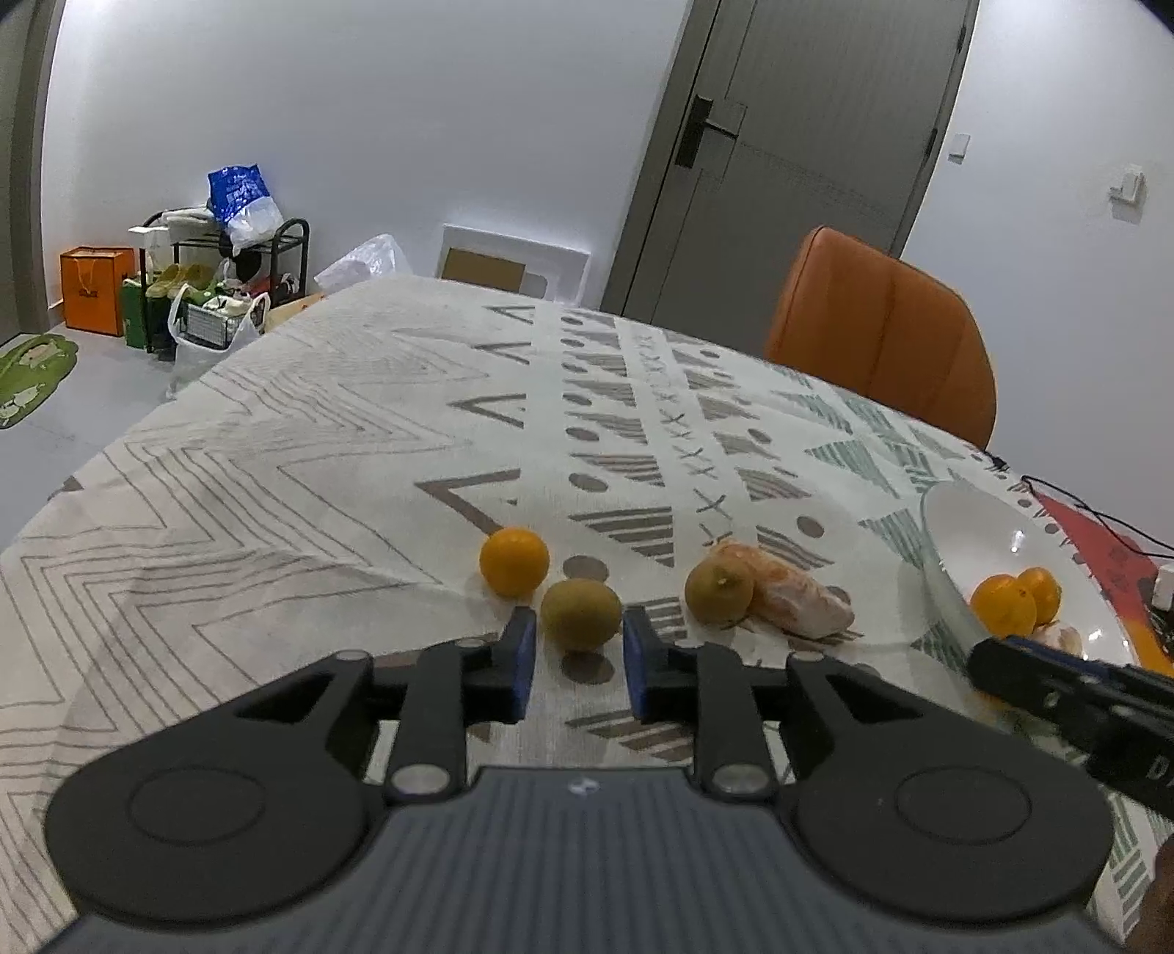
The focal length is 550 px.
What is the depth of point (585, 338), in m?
0.418
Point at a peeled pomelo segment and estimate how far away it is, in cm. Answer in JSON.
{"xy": [800, 599], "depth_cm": 21.2}
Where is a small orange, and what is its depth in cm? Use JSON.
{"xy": [514, 561], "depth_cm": 19.0}
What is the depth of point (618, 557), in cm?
22.8
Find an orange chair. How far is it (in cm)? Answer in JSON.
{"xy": [881, 331], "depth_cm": 73.5}
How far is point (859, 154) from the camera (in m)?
1.302
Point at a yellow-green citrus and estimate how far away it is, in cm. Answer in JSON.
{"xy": [720, 591], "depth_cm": 20.1}
